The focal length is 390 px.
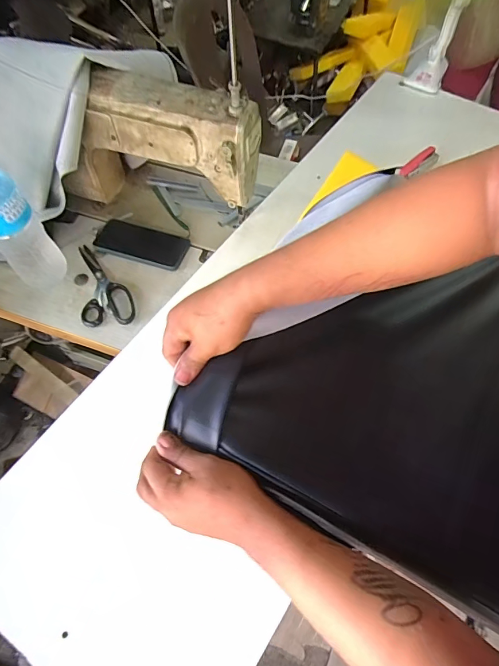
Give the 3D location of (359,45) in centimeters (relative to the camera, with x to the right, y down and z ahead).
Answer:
(49.4, -126.5, 183.3)

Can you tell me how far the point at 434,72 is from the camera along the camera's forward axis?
958mm

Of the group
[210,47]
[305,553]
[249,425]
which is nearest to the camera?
[305,553]

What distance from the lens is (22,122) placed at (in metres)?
0.656

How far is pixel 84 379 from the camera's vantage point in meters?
1.270

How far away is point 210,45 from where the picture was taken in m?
1.005

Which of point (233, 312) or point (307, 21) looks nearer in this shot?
point (233, 312)

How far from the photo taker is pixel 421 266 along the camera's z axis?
1.234ft

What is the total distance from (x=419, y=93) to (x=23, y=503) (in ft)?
3.741

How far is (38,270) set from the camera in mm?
665

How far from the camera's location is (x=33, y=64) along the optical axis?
0.612 metres

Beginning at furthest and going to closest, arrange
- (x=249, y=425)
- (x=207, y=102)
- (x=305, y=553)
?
(x=207, y=102)
(x=249, y=425)
(x=305, y=553)

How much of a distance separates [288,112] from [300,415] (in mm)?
1816

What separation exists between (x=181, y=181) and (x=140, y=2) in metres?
1.319

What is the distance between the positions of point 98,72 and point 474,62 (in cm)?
89.8

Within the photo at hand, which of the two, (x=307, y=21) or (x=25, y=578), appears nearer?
(x=25, y=578)

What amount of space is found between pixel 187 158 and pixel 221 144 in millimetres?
62

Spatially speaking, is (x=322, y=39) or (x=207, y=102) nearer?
(x=207, y=102)

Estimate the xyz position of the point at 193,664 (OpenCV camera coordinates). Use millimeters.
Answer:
(-67, 396, 437)

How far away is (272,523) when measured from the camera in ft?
1.143

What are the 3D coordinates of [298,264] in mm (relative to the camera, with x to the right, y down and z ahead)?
(47, -63, 379)

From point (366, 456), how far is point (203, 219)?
0.545 metres

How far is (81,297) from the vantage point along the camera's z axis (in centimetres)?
68.4
